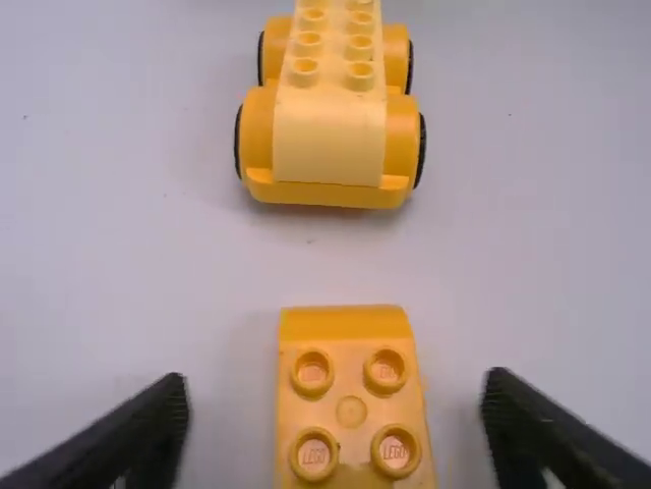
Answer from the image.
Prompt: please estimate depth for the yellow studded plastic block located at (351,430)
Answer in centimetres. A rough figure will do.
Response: 8

